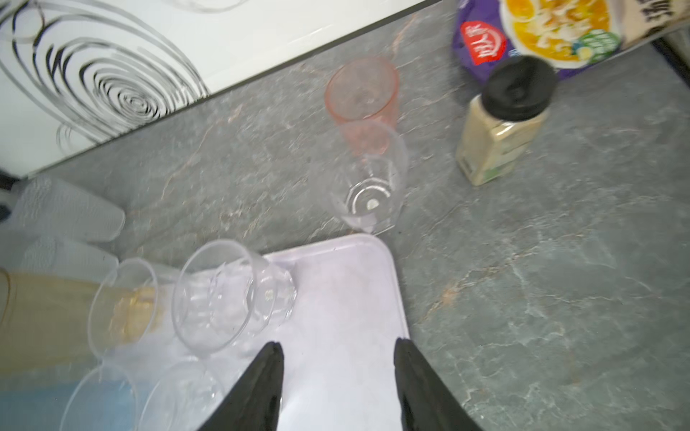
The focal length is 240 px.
Question: Quick one: how much further out is the spot at pixel [244, 69] than the spot at pixel [470, 88], in inches? Return JSON.
Answer: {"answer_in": 6.1}

Question: What's the distance to the spot at pixel [270, 55] from the camera position, in inches? Return JSON.
Answer: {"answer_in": 16.8}

Question: The spot at pixel [270, 55] from the spot at pixel [244, 69], distance, in inches? Return JSON.
Answer: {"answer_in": 2.2}

Question: I'd like the distance from the camera to the spot at pixel [472, 18]. Answer in inches. Return JSON.
Answer: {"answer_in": 11.9}

Question: the depth at the spot at pixel [582, 290], in inches? Return JSON.
Answer: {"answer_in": 7.9}

Question: Please report the distance between the lens and the spot at pixel [574, 14]. Answer in inches. Return JSON.
Answer: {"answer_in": 10.2}

